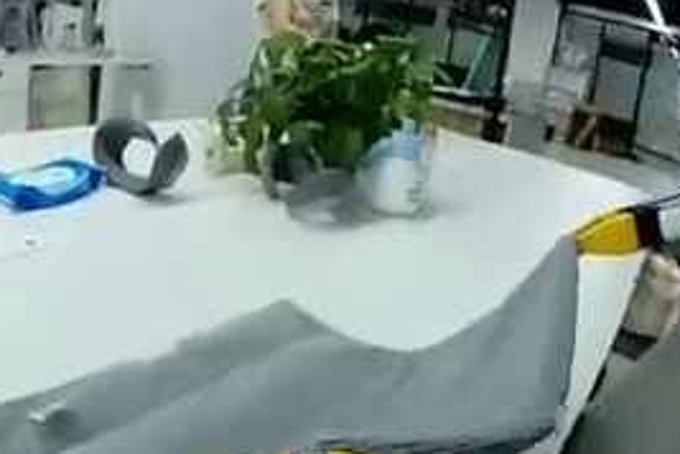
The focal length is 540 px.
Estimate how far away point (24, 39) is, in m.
3.11
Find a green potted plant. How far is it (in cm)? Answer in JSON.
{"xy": [314, 100], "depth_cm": 86.9}
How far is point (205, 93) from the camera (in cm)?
350.4
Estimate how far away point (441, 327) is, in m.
0.56
